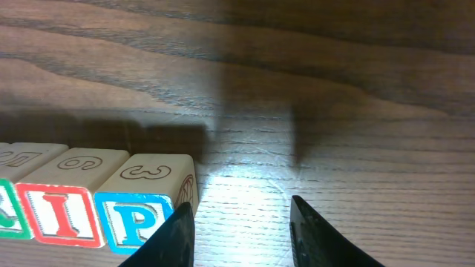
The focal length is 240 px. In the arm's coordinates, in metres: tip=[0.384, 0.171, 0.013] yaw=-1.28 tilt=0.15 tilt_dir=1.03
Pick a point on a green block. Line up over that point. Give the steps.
Green block: pixel (15, 230)
Spot straight below the gripper: (239, 190)
Error right in the image ≈ -0.088 m
Error up in the image ≈ -0.006 m
Image right, in the arm's axes = (cos(yaw), sin(yaw)) = (cos(-1.28), sin(-1.28)) = (0.287, -0.958)
Image up, in the arm's axes = (-sin(yaw), cos(yaw)) = (0.958, 0.287)
Move = error right · image right + error up · image up = -0.088 · (0.287, -0.958) + (-0.006) · (0.958, 0.287) = (-0.031, 0.083) m
Target = tip + move = (0.384, 0.171) + (-0.031, 0.083) = (0.353, 0.254) m
Distance to move = √((-0.031)² + 0.083²) = 0.089 m
Lined up before moving (within 0.02 m)? 0.089 ≥ 0.02, so no
